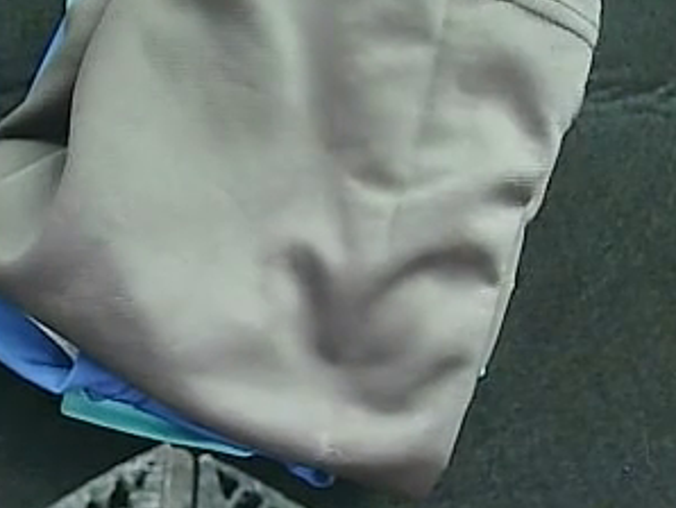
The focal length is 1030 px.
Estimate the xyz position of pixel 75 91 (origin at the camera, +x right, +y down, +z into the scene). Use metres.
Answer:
(-0.075, -0.047, 0.292)

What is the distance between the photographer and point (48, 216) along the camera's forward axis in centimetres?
27.5

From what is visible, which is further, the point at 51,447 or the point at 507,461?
the point at 507,461

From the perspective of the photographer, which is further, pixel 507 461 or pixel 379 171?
pixel 507 461

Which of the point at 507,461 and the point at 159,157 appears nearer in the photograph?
the point at 159,157

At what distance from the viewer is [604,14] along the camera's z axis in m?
0.450

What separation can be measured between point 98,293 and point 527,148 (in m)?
0.136

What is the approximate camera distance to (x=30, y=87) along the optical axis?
334 mm

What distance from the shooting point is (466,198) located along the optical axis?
31.6 centimetres

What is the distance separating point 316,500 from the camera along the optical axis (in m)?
0.350

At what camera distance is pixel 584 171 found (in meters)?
0.430

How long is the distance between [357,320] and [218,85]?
8.1 cm

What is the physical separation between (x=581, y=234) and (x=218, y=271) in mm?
182

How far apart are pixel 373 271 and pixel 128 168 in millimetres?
79

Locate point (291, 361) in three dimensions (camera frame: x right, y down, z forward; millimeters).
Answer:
(-14, 32, 303)

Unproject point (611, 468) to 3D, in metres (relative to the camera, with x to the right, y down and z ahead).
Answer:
(0.104, 0.082, 0.406)

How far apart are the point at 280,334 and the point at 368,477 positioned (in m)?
0.049

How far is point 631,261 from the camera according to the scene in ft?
1.413

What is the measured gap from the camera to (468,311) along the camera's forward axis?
31.0 cm

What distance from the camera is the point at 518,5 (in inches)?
12.84

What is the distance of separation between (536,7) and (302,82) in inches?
2.92
